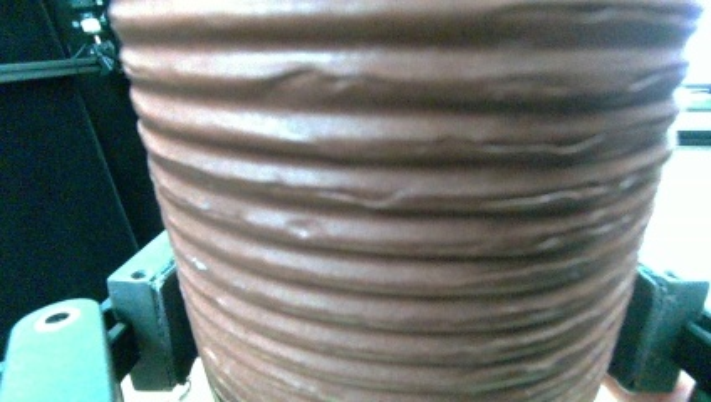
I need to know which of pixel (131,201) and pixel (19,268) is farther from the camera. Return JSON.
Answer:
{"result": "pixel (131,201)"}
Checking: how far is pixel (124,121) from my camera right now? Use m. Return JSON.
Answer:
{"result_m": 1.20}
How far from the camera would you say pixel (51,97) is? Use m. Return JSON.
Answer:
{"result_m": 1.00}
